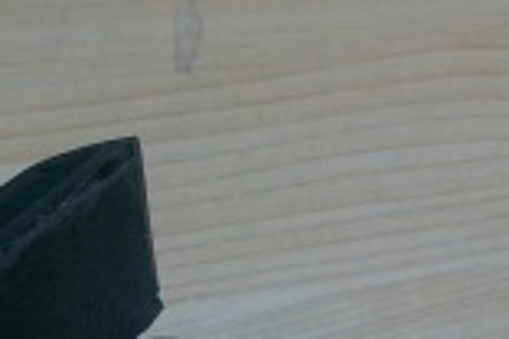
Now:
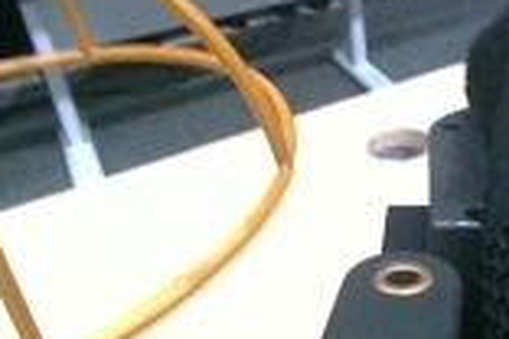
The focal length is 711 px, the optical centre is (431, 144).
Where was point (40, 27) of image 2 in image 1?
out of view
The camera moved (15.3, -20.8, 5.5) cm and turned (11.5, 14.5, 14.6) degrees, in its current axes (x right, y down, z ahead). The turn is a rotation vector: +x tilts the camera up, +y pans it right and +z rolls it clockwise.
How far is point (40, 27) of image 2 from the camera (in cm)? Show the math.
Same point in image 1: out of view, so can't triangulate
Depth by eye ≈ 152.3 cm
